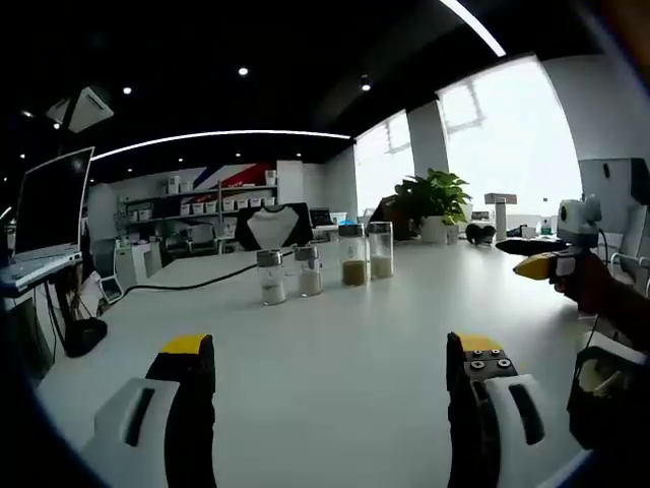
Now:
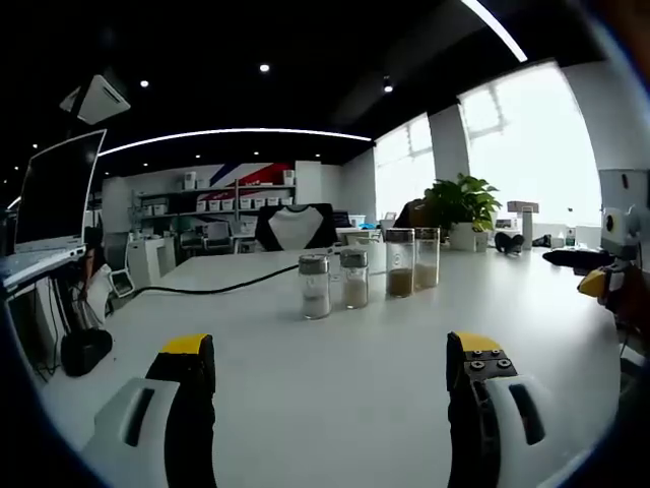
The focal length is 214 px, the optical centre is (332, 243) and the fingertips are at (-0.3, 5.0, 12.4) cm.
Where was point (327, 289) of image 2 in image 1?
[282, 279]
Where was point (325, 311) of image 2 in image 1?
[281, 298]
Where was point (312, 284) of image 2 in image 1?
[270, 276]
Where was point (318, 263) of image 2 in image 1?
[271, 256]
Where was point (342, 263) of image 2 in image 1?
[296, 257]
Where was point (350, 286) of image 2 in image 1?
[305, 277]
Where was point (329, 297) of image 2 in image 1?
[284, 286]
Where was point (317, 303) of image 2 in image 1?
[272, 291]
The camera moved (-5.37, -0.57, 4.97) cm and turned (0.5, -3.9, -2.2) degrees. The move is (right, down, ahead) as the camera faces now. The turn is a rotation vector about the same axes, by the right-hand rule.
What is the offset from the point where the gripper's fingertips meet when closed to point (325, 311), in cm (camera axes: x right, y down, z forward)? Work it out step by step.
Match in image 1: (281, 298)
Lens distortion: too large to triangulate
Depth by eye ≈ 29.7 cm
Right of the camera ≈ -1.0 cm
Down from the camera ≈ 9.8 cm
From the fingertips = (right, down, depth) - fingertips = (-1.0, 9.8, 29.7) - (-0.3, 5.0, 12.4) = (-0.7, 4.8, 17.3) cm
Between the fingers? no
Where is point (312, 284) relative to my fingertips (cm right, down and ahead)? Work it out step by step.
Match in image 1: (270, 276)
Lens distortion: too large to triangulate
Depth by eye ≈ 28.7 cm
Right of the camera = (x - centre x) · depth / focal length = (312 - 332) · 28.7 / 214 = -2.7 cm
Down from the camera = (y - centre y) · depth / focal length = (284 - 243) · 28.7 / 214 = 5.5 cm
From the fingertips = (right, down, depth) - fingertips = (-2.7, 5.5, 28.7) - (-0.3, 5.0, 12.4) = (-2.4, 0.5, 16.3) cm
Between the fingers? no
